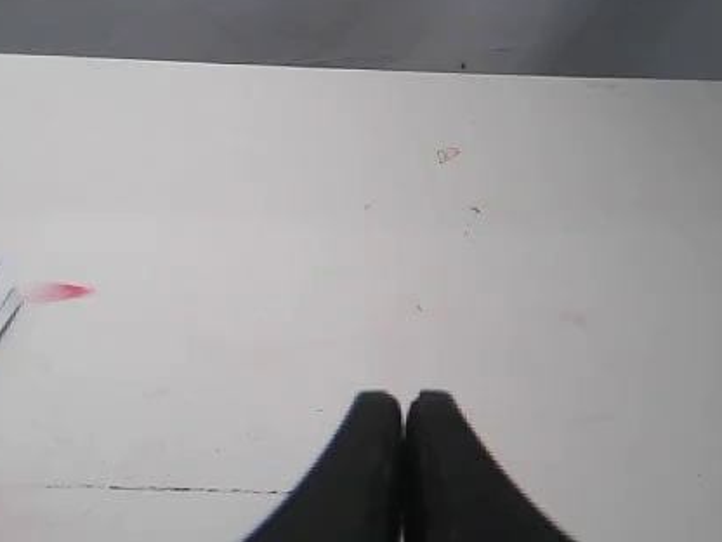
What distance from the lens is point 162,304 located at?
1.361 feet

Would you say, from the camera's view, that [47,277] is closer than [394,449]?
No

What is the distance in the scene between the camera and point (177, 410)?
36.1 centimetres

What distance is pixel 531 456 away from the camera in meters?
0.344

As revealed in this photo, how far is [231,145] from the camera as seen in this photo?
54.4 centimetres

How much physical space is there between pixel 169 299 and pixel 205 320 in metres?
0.025

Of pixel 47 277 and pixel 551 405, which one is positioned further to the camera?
pixel 47 277

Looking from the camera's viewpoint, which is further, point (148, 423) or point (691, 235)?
point (691, 235)

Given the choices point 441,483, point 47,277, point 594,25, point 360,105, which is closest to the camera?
point 441,483

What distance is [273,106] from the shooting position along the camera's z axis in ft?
1.927

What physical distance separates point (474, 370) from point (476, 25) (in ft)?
1.871

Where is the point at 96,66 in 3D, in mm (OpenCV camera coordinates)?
(-192, -149, 631)

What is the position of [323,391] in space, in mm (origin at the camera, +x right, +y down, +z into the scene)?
(-16, 52, 371)

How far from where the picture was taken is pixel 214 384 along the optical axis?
0.373 metres

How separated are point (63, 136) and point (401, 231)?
9.14 inches

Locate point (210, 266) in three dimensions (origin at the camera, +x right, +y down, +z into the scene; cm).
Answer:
(-7.7, -0.2, 44.1)

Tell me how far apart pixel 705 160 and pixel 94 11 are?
24.87 inches

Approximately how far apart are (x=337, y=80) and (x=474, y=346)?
0.294 meters

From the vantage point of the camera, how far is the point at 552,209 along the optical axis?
49.2 centimetres

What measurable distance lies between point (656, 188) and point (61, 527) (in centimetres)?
37.6

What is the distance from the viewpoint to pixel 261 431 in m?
0.352

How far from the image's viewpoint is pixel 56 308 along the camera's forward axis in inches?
16.22

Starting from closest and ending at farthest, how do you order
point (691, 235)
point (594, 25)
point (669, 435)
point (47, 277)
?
point (669, 435), point (47, 277), point (691, 235), point (594, 25)
